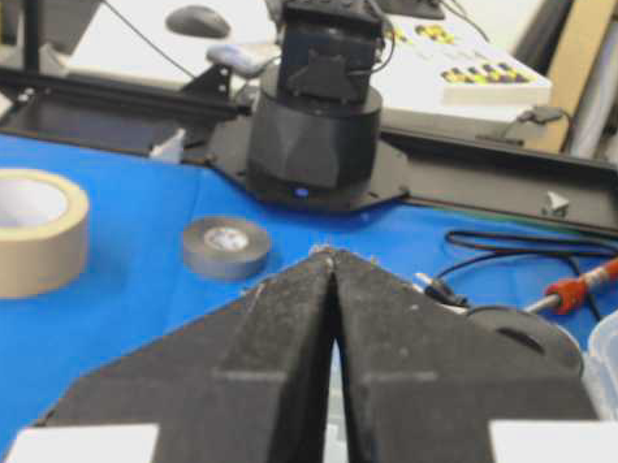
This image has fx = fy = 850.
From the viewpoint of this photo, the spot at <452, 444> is 78 mm away.
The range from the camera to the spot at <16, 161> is 804 mm.
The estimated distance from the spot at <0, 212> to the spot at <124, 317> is 139 mm.
